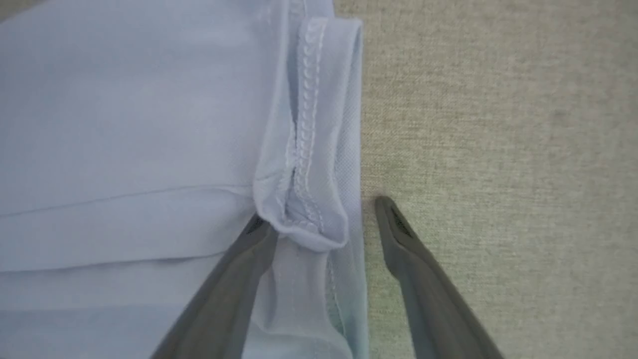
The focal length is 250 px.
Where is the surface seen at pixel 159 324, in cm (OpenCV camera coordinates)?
(-7.4, 6.8, 11.0)

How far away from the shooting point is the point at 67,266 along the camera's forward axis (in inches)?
4.33

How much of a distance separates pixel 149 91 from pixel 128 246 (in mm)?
69

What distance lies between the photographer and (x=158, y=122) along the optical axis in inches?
3.94

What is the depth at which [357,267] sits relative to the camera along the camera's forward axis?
104 millimetres

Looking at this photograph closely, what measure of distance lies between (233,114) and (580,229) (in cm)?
15.3

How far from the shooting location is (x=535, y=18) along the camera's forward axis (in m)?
0.087

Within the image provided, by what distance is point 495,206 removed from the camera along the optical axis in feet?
0.321

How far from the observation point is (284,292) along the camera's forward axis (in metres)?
0.107

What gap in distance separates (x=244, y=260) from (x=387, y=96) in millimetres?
77

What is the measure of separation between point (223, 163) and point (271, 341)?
83 millimetres

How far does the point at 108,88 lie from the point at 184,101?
3.3cm

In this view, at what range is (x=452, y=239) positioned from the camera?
0.331 feet

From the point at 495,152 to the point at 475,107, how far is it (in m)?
0.020

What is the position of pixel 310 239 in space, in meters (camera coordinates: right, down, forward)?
(-0.003, 0.025, 0.101)

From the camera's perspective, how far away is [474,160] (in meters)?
0.095

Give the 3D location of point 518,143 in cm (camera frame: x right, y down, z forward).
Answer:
(7.8, -1.3, 9.4)

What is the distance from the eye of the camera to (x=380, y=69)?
0.301 feet
